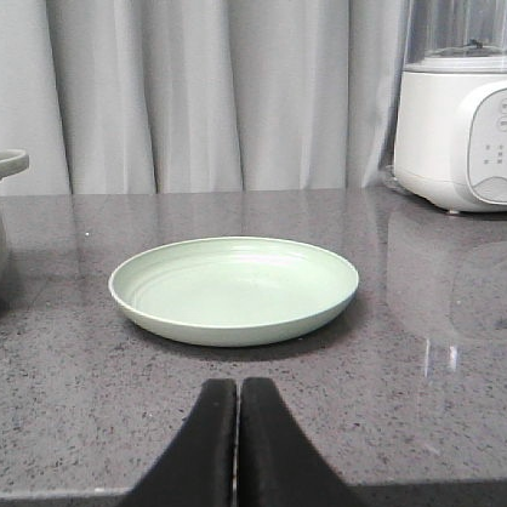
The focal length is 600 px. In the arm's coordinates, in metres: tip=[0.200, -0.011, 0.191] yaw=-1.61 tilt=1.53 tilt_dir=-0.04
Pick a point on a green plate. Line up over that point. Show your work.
Green plate: at (234, 290)
Where the gripper would land: below the picture
Gap right in the picture ≈ -0.006 m
Gap up in the picture ≈ 0.358 m
Picture right, in the arm's axes = (cos(yaw), sin(yaw)) = (cos(-1.61), sin(-1.61)) = (-0.039, -0.999)
Picture up, in the arm's axes = (-sin(yaw), cos(yaw)) = (0.999, -0.039)
Move = gap right × picture right + gap up × picture up = -0.006 × (-0.039, -0.999) + 0.358 × (0.999, -0.039) = (0.358, -0.008) m
New position = tip + move = (0.200, -0.011) + (0.358, -0.008) = (0.558, -0.019) m
Length of the move = √(0.358² + (-0.008)²) = 0.358 m
Lined up already (within 0.02 m)? 0.358 ≥ 0.02, so no
